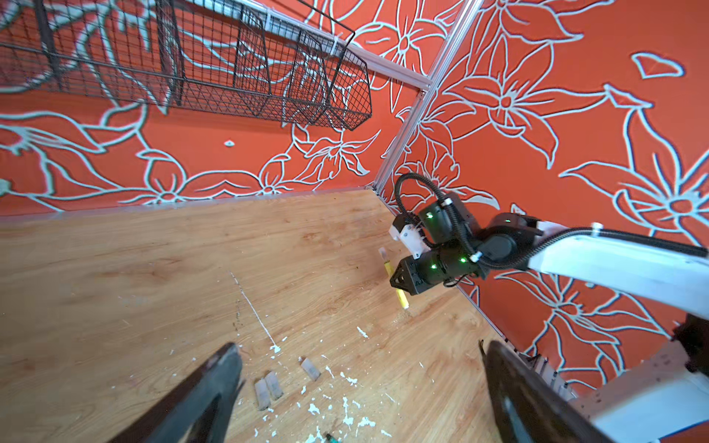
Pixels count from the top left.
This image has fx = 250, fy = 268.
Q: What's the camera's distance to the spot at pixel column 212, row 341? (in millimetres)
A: It's roughly 399 mm from the lens.
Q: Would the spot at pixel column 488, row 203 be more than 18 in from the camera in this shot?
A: Yes.
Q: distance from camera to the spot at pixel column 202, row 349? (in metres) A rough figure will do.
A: That's 0.39 m.
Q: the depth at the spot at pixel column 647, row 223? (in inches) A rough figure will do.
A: It's roughly 21 in from the lens.
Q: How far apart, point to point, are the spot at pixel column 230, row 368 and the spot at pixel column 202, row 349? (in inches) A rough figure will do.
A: 15 in
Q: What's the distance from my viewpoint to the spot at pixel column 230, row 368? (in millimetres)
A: It's roughly 92 mm from the lens.
